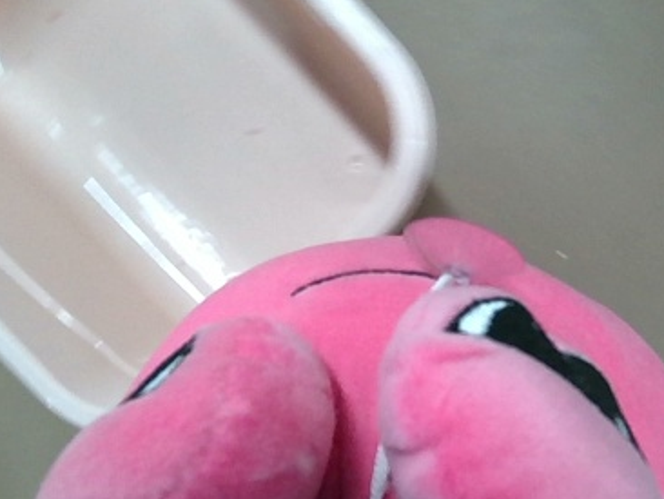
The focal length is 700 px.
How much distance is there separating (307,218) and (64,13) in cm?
21.3

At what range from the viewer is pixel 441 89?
0.44m

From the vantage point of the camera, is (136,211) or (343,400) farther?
(136,211)

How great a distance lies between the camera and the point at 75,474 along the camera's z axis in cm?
10.4

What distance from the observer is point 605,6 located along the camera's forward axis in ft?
1.36

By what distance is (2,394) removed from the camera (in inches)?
20.71

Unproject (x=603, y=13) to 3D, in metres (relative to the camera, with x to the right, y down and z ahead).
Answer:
(0.163, -0.142, 0.415)

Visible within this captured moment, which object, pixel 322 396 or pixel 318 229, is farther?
pixel 318 229

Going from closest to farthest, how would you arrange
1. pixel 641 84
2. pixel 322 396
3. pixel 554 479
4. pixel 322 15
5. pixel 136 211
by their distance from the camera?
pixel 554 479 → pixel 322 396 → pixel 322 15 → pixel 641 84 → pixel 136 211

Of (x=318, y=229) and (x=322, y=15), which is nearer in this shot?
(x=322, y=15)

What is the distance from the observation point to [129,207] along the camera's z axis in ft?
1.62

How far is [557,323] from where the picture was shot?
0.17 meters

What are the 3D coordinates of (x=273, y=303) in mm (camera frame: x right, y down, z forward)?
(-12, 12, 153)

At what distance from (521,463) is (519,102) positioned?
1.192 ft

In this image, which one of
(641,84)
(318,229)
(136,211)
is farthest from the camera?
(136,211)

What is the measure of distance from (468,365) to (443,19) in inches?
14.53

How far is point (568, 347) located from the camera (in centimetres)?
14.8

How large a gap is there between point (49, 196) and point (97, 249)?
0.156 ft

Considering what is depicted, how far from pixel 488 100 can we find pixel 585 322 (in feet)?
0.94

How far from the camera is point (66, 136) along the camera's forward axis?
1.661 ft

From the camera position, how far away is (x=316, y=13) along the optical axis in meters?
0.32

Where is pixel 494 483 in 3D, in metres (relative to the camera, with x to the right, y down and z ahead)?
(0.023, 0.034, 0.098)

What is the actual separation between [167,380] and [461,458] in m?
0.05
